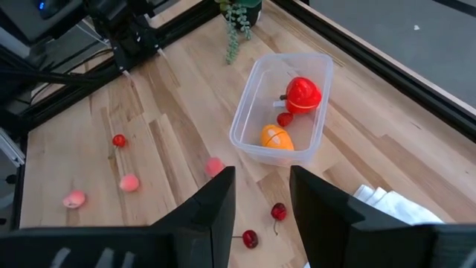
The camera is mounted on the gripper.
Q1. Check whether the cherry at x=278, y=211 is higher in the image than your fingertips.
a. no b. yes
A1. a

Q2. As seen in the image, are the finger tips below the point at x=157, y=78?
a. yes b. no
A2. a

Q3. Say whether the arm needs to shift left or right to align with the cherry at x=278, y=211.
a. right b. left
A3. a

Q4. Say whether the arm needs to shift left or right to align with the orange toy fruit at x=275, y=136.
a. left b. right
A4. b

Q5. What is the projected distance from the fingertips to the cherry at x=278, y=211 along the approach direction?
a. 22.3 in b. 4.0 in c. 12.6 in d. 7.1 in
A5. d

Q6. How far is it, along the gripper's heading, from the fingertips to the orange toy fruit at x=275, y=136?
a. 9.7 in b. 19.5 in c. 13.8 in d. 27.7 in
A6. a

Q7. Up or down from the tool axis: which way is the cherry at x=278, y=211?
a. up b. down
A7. b

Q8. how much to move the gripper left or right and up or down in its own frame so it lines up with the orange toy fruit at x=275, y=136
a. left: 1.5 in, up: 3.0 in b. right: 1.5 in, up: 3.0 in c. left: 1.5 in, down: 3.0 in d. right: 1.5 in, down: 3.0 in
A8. d

